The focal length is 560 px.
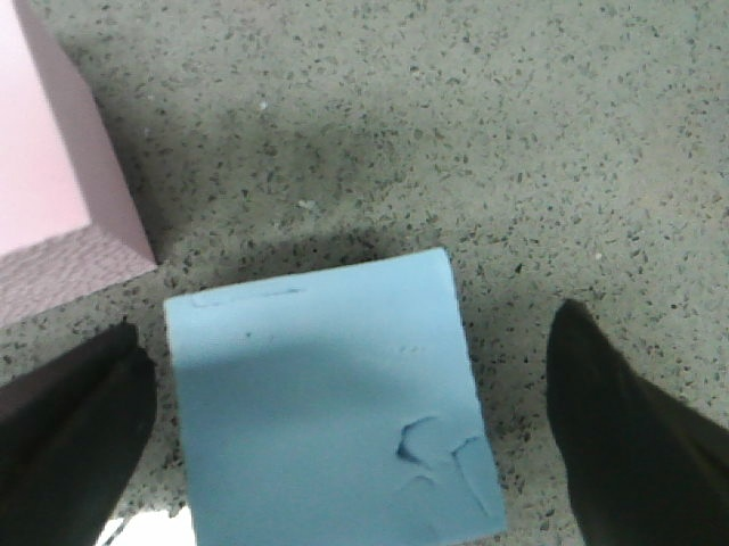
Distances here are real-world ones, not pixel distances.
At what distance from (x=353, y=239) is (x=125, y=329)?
9.9 cm

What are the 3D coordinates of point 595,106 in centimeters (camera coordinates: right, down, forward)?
(8.2, -5.1, 20.2)

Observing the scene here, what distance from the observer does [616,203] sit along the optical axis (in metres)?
0.196

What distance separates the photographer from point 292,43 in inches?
7.52

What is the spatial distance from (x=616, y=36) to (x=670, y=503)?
0.610ft

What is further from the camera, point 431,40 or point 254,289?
point 431,40

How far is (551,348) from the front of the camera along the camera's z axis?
0.102 metres

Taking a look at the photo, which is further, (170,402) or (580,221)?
(580,221)

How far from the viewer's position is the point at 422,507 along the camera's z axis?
11.3 centimetres

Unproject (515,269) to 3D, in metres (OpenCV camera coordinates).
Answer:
(0.050, 0.007, 0.187)

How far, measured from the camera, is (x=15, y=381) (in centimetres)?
7.2

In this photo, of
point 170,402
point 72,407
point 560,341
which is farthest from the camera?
point 170,402

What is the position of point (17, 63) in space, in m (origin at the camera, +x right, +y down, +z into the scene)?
(-0.072, -0.038, 0.117)

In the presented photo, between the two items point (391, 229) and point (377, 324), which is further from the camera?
point (391, 229)

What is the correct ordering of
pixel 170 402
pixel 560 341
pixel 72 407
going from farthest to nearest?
pixel 170 402 → pixel 560 341 → pixel 72 407

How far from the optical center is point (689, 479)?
0.066 metres

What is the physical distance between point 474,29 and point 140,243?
13.5 cm

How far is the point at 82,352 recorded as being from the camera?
0.264ft

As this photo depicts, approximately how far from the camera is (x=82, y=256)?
0.131 meters

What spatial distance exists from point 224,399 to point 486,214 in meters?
0.111

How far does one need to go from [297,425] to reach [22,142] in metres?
0.080

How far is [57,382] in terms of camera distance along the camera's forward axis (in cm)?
7.2

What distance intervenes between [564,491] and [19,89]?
182 mm
